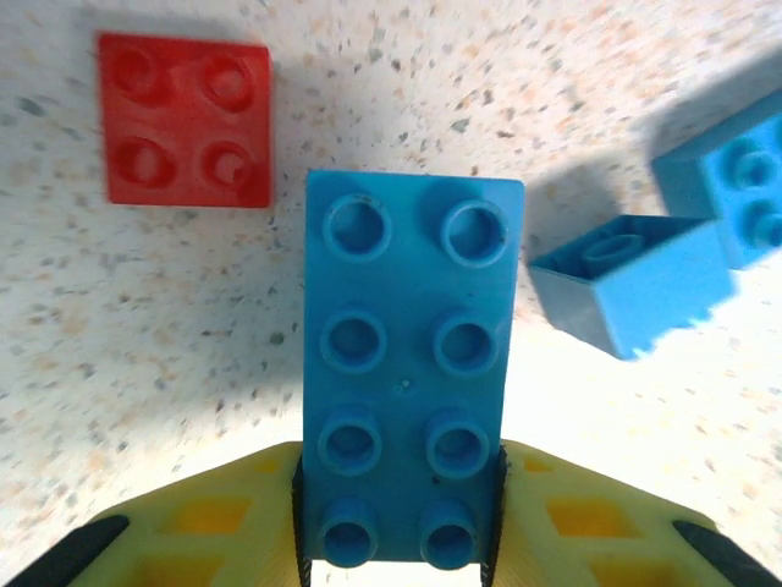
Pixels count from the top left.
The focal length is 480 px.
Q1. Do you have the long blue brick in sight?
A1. Yes

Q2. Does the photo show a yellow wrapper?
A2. No

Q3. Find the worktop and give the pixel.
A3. (147, 343)

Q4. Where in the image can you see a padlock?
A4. No padlock in this image

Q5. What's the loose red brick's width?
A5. Approximately 0.032 meters

